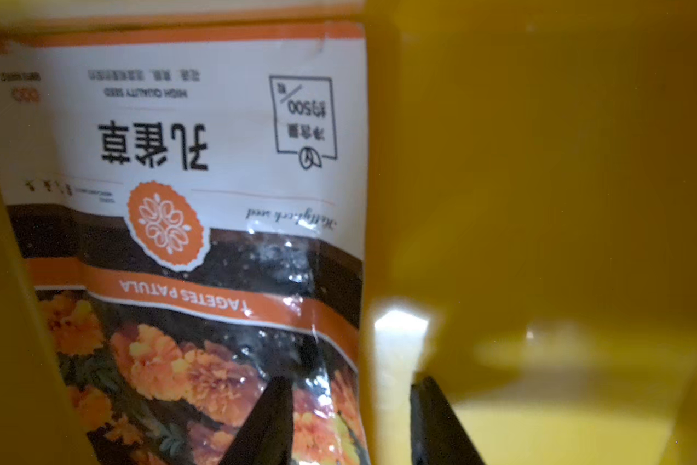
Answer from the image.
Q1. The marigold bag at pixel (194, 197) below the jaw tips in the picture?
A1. no

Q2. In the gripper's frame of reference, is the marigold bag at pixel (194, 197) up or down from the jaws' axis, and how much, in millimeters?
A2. 42 millimeters up

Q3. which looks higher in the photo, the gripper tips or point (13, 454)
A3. the gripper tips

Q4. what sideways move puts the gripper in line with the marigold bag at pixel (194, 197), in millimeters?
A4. 39 millimeters left

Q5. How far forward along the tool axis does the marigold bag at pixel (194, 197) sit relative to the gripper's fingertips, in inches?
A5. 0.9 inches

